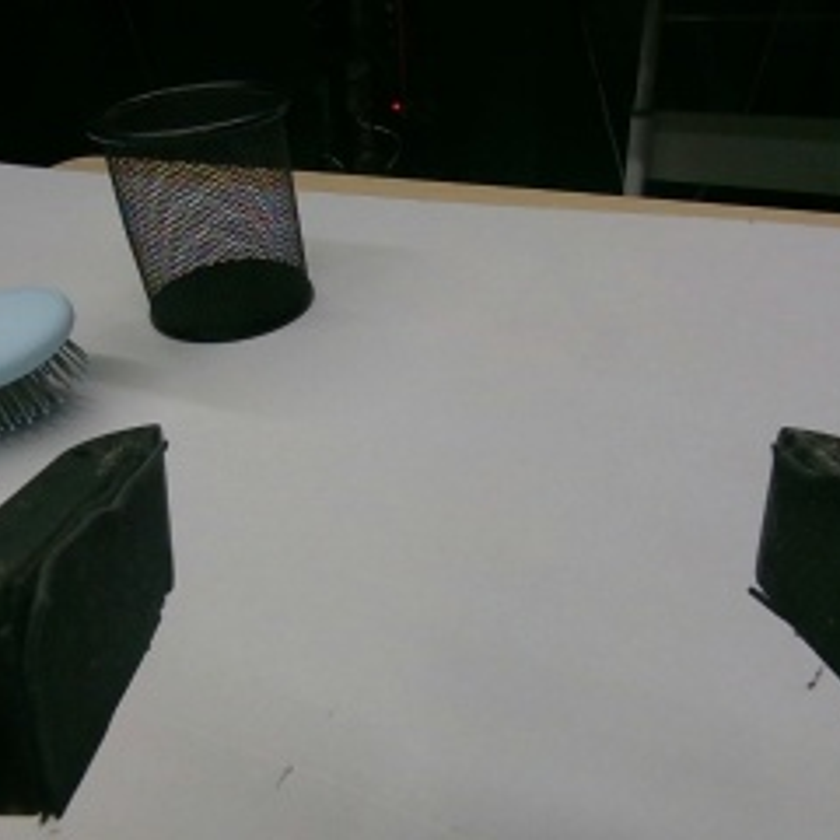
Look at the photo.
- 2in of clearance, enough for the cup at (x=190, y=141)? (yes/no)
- No.
